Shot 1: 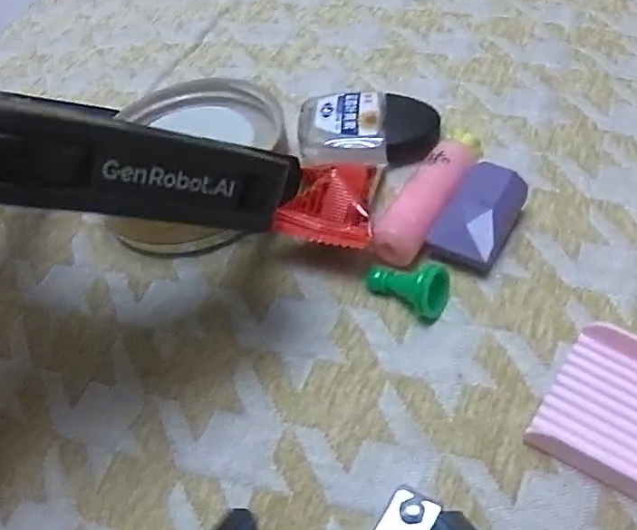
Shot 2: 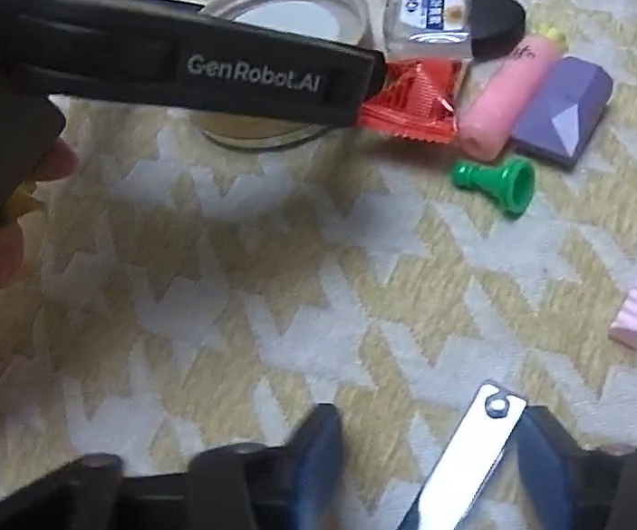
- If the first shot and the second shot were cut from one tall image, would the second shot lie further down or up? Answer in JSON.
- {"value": "down"}
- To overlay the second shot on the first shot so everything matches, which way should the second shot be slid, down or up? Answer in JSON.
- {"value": "down"}
